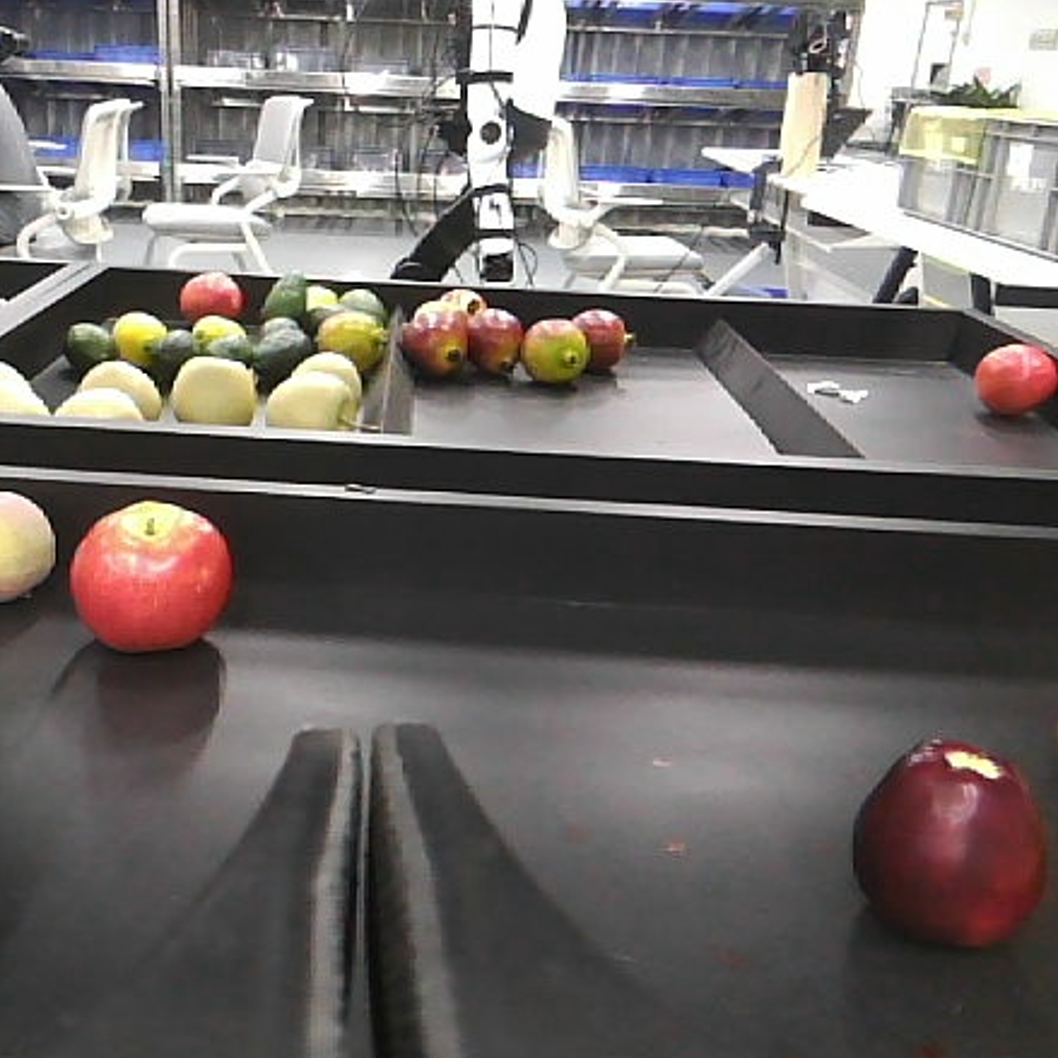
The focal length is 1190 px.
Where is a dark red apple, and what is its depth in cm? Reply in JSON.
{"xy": [950, 849], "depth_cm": 49.4}
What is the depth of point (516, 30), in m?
2.258
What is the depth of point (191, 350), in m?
1.314
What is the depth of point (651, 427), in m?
1.255
